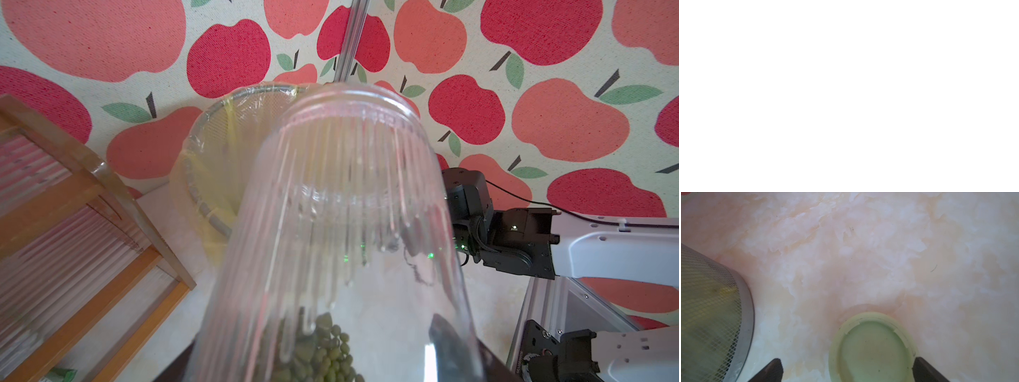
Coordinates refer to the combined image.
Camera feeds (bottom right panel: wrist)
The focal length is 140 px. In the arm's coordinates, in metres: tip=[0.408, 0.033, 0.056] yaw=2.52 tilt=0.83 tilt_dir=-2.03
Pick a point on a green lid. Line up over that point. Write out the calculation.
Green lid: at (873, 361)
Spot straight below the gripper: (853, 359)
Error right in the image ~ 0.019 m
Error up in the image ~ 0.000 m
Image right, in the arm's axes = (cos(yaw), sin(yaw)) = (cos(2.52), sin(2.52)) = (-0.813, 0.582)
Image up, in the arm's axes = (-sin(yaw), cos(yaw)) = (-0.582, -0.813)
Move = error right * image right + error up * image up = 0.019 * (-0.813, 0.582) + 0.000 * (-0.582, -0.813) = (-0.015, 0.011) m
Goal = tip + move = (0.408, 0.033) + (-0.015, 0.011) = (0.393, 0.044) m
Distance to move = sqrt((-0.015)**2 + 0.011**2) = 0.019 m
Already lined up (within 0.02 m)? 0.019 < 0.02, so yes
